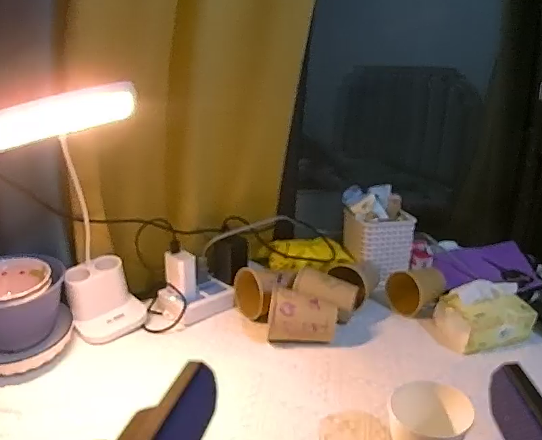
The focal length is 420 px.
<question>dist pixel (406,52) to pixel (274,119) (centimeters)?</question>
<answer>43.5 centimeters.</answer>
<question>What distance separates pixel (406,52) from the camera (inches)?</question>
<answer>32.6 inches.</answer>
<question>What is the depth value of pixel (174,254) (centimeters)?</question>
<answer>57.3 centimeters.</answer>
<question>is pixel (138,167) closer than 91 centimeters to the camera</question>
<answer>Yep.</answer>
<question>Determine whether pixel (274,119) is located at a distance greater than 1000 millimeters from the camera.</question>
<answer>Nope.</answer>
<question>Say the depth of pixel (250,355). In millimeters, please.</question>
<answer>487 millimeters.</answer>
